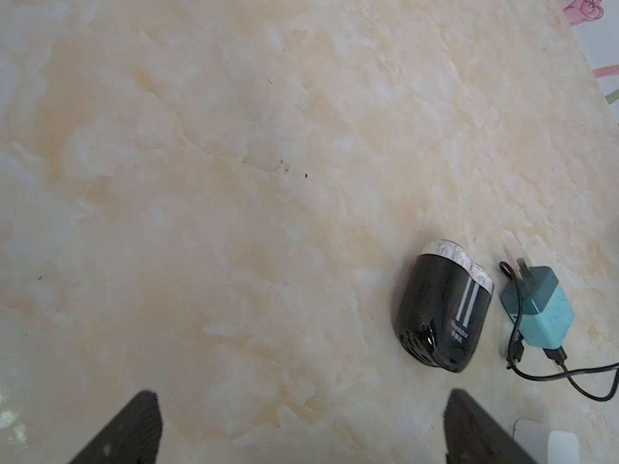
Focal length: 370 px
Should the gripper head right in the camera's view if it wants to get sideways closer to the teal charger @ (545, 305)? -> yes
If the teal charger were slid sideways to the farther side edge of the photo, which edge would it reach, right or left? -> left
